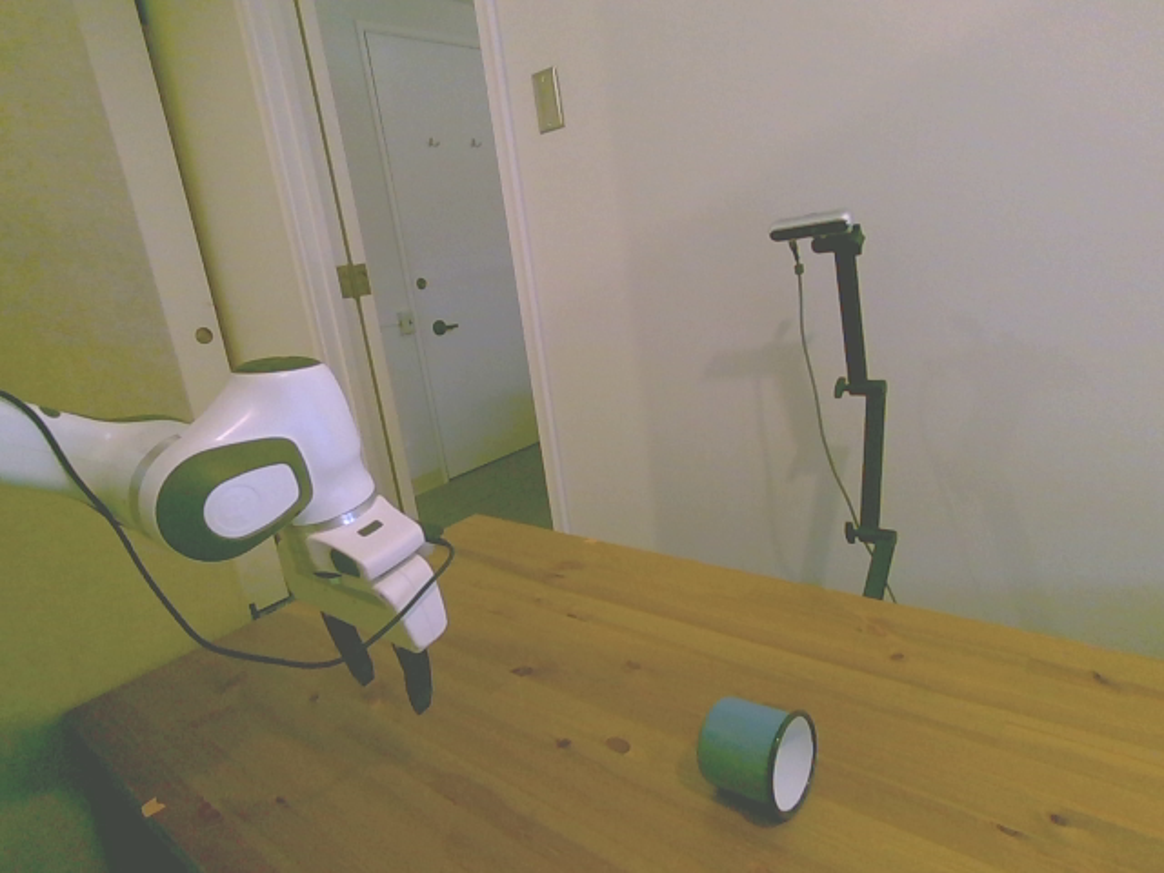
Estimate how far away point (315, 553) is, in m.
0.608
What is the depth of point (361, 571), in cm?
59.0
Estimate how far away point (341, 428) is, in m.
0.596
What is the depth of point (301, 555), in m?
0.619
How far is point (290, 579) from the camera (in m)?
0.717
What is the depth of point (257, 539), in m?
0.538
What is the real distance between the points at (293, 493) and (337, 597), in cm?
15.7
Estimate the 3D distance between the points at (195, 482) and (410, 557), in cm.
18.1
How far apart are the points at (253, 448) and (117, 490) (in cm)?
12.1
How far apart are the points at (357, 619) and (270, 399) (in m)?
0.225
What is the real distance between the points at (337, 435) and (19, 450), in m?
0.215
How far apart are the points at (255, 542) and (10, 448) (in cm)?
17.7
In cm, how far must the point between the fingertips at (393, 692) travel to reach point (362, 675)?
4.1
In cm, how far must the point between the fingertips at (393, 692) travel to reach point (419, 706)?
4.9
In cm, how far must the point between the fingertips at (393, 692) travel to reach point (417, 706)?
5.0
